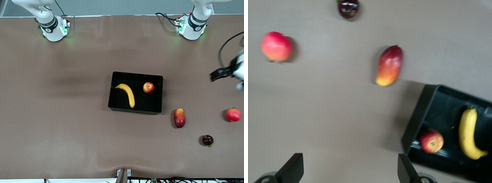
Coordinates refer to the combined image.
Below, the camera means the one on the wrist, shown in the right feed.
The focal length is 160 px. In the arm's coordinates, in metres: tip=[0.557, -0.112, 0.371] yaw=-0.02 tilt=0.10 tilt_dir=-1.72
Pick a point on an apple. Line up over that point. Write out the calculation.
Apple: at (431, 141)
Where the gripper would land: (359, 98)
Offset right in the picture: about 0.222 m
Offset up in the picture: about -0.125 m
Picture right, in the arm's axes = (cos(yaw), sin(yaw)) = (cos(-0.02), sin(-0.02)) = (1.000, -0.020)
Picture up, in the arm's axes = (-sin(yaw), cos(yaw)) = (0.020, 1.000)
Move = offset right * picture right + offset up * picture up = 0.222 * (1.000, -0.020) + (-0.125) * (0.020, 1.000) = (0.220, -0.129) m
Goal = tip + move = (0.557, -0.112) + (0.220, -0.129) = (0.777, -0.241) m
Distance to move = sqrt(0.220^2 + (-0.129)^2) = 0.255 m
Lined up to begin with (within 0.02 m)? 0.255 >= 0.02, so no
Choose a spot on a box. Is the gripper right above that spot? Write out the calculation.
Box: at (422, 117)
Where the gripper would land: (359, 98)
Offset right in the picture: about 0.180 m
Offset up in the picture: about -0.041 m
Picture right, in the arm's axes = (cos(yaw), sin(yaw)) = (cos(-0.02), sin(-0.02)) = (1.000, -0.020)
Picture up, in the arm's axes = (-sin(yaw), cos(yaw)) = (0.020, 1.000)
Move = offset right * picture right + offset up * picture up = 0.180 * (1.000, -0.020) + (-0.041) * (0.020, 1.000) = (0.179, -0.045) m
Goal = tip + move = (0.557, -0.112) + (0.179, -0.045) = (0.736, -0.157) m
Distance to move = sqrt(0.179^2 + (-0.045)^2) = 0.185 m
Lined up (within 0.02 m)? 0.185 >= 0.02, so no
